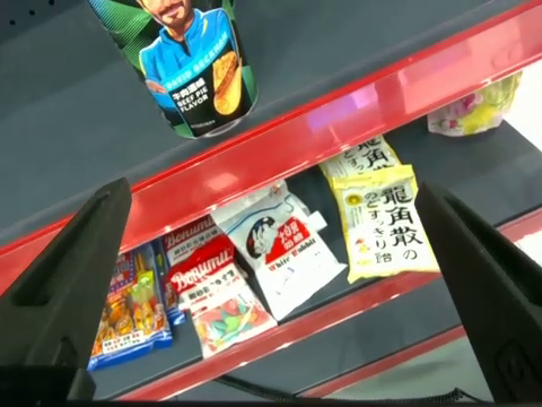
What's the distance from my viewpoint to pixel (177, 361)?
57.4 cm or so.
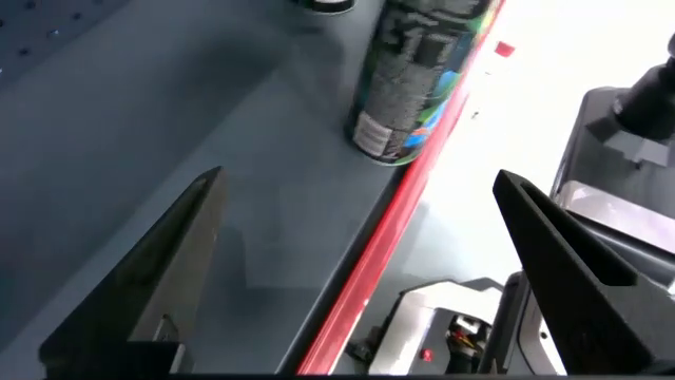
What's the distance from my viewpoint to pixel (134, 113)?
26.3 cm or so.
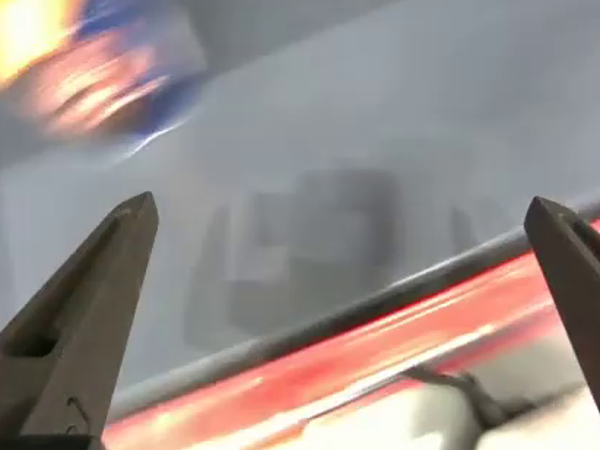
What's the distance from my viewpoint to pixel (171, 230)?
22.5 cm or so.
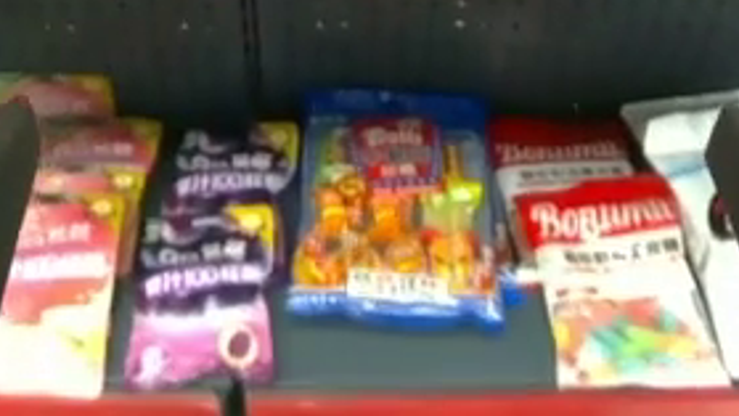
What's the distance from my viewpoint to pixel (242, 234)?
69.5 cm or so.
